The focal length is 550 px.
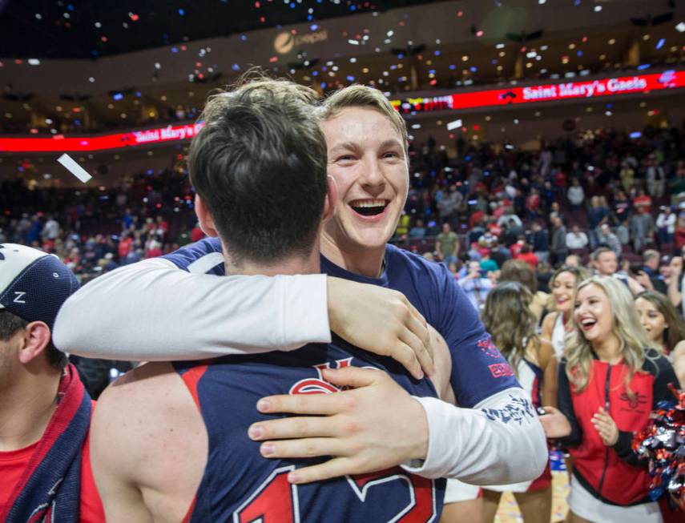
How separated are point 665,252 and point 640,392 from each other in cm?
804

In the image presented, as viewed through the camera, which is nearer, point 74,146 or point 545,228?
point 545,228

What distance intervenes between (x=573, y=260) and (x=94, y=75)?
64.4ft

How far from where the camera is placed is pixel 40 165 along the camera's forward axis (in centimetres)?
2125

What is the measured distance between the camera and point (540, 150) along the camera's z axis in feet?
56.0

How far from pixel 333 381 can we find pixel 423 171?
52.6 ft

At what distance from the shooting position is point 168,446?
84 cm

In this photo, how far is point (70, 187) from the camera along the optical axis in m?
20.4

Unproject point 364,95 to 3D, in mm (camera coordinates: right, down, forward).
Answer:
(63, -480, 1594)

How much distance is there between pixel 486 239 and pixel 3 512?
26.3 feet

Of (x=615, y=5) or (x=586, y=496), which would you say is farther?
(x=615, y=5)

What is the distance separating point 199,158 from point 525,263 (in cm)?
429

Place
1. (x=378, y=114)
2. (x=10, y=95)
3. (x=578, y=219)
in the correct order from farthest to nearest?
1. (x=10, y=95)
2. (x=578, y=219)
3. (x=378, y=114)

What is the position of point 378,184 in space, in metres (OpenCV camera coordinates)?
(0.10, -0.22, 1.57)

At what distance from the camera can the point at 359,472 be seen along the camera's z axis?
0.89 meters

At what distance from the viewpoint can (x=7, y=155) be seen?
20453mm

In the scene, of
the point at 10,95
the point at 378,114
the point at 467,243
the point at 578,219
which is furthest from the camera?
the point at 10,95

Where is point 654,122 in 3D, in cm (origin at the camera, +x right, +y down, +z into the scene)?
(969, -431, 1714)

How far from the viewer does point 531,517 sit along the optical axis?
3.01m

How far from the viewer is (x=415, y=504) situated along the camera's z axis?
965 millimetres

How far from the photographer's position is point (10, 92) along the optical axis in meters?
20.0

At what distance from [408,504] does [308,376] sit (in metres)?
0.29

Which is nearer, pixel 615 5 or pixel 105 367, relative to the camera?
pixel 105 367
